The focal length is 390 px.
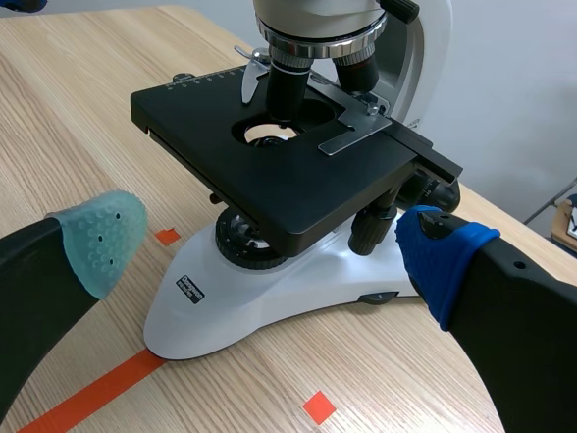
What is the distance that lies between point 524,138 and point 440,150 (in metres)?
0.275

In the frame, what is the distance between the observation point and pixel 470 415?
1.046ft

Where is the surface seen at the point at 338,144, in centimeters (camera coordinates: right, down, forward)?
(2.9, -4.2, 22.4)

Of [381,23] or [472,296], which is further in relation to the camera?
[381,23]

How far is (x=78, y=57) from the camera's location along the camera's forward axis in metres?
0.609

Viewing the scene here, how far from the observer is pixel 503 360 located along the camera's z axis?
0.081m

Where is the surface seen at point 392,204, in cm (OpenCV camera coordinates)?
(7.4, -0.8, 27.3)

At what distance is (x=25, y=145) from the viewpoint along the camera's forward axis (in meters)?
0.446

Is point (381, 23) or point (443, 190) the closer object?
point (381, 23)

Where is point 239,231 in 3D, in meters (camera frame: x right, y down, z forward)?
(-0.037, 0.011, 0.299)

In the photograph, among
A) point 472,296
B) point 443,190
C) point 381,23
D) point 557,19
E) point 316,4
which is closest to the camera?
point 472,296

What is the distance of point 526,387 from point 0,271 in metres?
0.106

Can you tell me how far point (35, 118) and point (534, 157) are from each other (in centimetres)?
137.4

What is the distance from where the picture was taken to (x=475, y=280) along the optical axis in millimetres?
90

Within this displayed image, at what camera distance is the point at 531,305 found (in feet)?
0.239

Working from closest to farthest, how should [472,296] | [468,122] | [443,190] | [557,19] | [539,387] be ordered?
1. [539,387]
2. [472,296]
3. [443,190]
4. [557,19]
5. [468,122]

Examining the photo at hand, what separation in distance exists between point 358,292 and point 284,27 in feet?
0.781

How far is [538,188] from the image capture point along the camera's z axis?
1292 mm

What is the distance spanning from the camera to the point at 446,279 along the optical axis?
100 mm

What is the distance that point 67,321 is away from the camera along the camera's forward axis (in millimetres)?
97

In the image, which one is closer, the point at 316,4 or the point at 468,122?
the point at 316,4

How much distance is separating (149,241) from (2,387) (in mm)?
315

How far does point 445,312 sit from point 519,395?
0.093 feet
